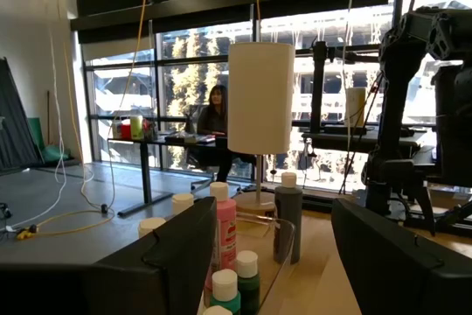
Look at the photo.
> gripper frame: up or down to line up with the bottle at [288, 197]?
down
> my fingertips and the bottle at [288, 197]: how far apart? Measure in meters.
0.383
